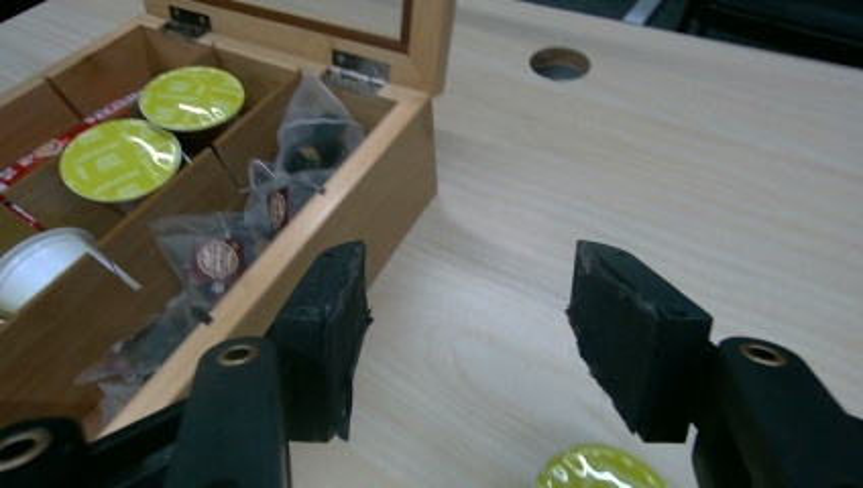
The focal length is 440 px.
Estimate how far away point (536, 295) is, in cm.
24.2
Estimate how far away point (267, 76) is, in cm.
26.4
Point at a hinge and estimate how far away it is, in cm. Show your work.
Pixel: (357, 74)
Endpoints: (354, 89), (363, 58)
Span in pixels = √((363 - 354)² + (89 - 58)²) = 32 px
True span ≈ 1.8 cm
Distance from the camera = focal length · true span / span in pixels = 440 · 1.8 / 32 = 24.8 cm
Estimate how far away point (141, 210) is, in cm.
19.4
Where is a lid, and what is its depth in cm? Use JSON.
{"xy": [121, 159], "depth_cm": 22.0}
